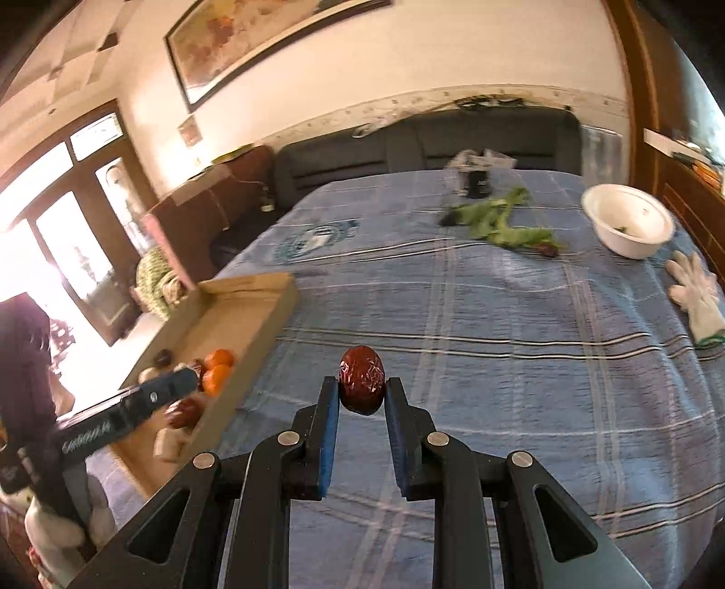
nearer to lens (point (298, 133) / point (332, 97)):
Point (332, 97).
point (522, 202) → point (144, 350) length:
656 mm.
measured depth of point (522, 202):
396 mm.
distance from camera to point (185, 172):
2234 mm.
